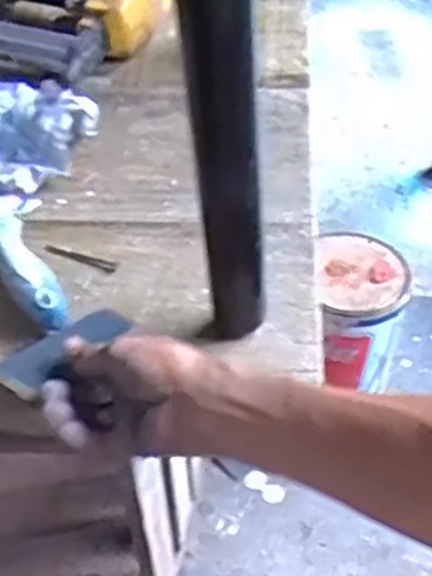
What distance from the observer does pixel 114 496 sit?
102.7 cm

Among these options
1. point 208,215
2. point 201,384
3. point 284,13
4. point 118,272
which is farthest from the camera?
point 284,13

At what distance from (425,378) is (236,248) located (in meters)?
0.767

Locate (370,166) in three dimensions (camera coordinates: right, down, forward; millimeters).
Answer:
(326, -250, 1792)

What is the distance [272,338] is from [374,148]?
4.364 ft

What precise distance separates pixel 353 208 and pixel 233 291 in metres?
1.163

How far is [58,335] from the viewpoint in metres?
0.576

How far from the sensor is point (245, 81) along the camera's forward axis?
46.6cm

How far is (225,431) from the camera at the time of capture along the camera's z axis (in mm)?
449

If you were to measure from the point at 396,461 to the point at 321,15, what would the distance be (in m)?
1.903

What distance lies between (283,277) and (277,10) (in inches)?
14.80

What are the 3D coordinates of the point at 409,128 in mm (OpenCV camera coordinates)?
(431, -351, 1906)

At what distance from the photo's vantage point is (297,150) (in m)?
0.728

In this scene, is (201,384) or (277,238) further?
(277,238)

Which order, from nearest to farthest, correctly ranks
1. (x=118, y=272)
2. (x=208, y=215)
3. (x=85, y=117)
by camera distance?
(x=208, y=215)
(x=118, y=272)
(x=85, y=117)

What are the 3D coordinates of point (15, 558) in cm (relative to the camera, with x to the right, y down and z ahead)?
(-24.7, 33.2, 99.8)

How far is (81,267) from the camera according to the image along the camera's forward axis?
641 millimetres

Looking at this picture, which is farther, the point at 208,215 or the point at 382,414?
the point at 208,215

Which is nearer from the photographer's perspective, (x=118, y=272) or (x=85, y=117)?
(x=118, y=272)

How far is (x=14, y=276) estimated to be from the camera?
0.597m

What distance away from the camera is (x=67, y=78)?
0.788m

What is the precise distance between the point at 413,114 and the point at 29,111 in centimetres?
138.7

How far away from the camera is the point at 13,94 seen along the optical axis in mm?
778
